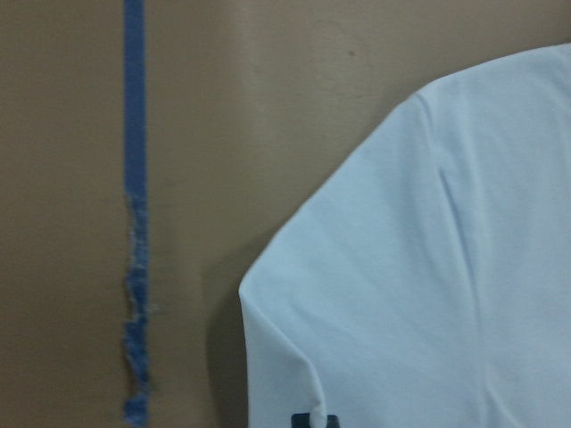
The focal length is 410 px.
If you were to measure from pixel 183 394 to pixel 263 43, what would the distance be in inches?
7.21

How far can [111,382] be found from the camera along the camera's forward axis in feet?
0.566

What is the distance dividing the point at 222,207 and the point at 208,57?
81 mm

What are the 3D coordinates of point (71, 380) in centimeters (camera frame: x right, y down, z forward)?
(-8.7, 6.7, 16.9)

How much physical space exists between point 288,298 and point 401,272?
2.56 inches

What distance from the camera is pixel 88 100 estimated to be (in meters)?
0.196

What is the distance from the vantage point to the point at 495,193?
25.2 centimetres

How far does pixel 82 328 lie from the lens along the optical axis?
6.86 inches

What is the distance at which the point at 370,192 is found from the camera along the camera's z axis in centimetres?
22.7

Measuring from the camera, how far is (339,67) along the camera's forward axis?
9.48 inches

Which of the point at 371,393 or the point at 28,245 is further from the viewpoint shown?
the point at 371,393

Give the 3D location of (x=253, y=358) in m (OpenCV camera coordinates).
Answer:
(-0.014, 0.063, 0.183)

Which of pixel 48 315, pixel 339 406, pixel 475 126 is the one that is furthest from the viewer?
pixel 475 126

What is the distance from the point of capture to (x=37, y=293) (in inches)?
6.79

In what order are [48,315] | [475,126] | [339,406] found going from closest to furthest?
1. [48,315]
2. [339,406]
3. [475,126]

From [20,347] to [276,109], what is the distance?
0.527ft

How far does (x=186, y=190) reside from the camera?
0.200 m

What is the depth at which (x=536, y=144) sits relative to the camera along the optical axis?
0.887 ft

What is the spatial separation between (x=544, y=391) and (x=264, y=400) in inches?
6.46

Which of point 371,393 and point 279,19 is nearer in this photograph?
point 371,393

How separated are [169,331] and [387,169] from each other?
0.142m

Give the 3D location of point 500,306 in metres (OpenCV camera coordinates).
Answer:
(0.122, 0.051, 0.235)

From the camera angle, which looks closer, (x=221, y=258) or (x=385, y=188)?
(x=221, y=258)
